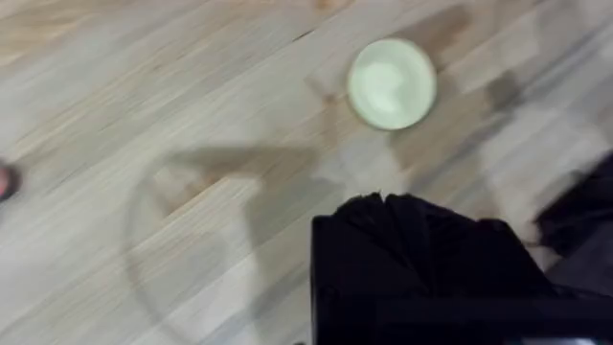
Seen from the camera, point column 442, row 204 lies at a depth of 18 inches.
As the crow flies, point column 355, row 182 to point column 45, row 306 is 15 inches.
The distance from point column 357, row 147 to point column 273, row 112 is 4 inches.
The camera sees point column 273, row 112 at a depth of 17 inches.
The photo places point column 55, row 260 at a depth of 15 inches.
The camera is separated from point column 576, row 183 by 20 inches.
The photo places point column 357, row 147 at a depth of 17 inches.
